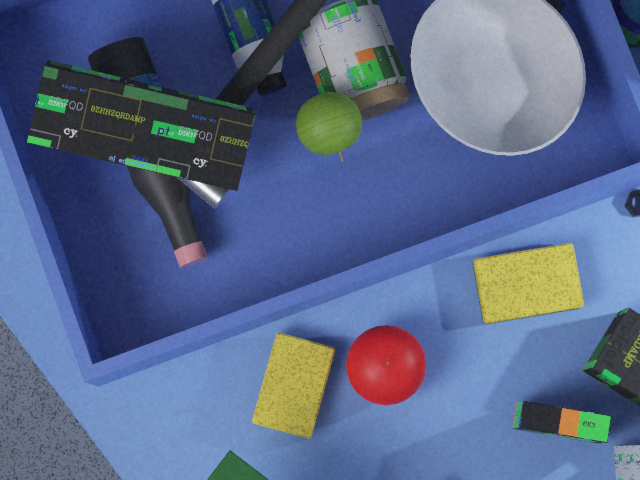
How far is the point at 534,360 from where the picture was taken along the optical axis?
6.436ft

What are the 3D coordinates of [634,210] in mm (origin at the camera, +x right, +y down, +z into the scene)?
(318, -30, 1964)

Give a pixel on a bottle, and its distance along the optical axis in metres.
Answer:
(248, 34), 1.942 metres

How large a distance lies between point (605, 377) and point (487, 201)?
0.718ft

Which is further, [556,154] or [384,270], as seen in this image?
[556,154]

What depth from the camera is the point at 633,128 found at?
1.920m

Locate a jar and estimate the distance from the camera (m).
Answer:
(355, 56), 1.905 m

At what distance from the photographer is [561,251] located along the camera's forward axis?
1946mm

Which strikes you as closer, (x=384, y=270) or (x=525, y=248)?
(x=384, y=270)

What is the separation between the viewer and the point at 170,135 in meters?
1.823

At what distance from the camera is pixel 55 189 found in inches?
77.89

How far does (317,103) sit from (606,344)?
1.200 feet

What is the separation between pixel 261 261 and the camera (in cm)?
197.0

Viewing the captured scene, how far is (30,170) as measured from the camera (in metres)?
1.934

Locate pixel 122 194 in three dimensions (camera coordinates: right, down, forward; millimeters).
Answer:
(-201, -46, 1978)

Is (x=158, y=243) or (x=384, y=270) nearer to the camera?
(x=384, y=270)

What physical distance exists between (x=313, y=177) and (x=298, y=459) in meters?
0.286

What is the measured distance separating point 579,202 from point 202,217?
0.381 meters

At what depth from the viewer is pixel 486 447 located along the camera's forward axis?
195.2 cm
